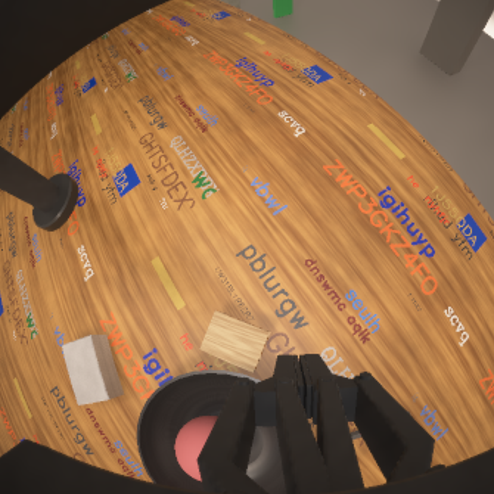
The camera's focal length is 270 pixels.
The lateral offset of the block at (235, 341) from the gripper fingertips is 4.8 centimeters left.
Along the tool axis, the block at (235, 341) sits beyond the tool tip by 10.4 centimeters.
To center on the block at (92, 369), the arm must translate left.
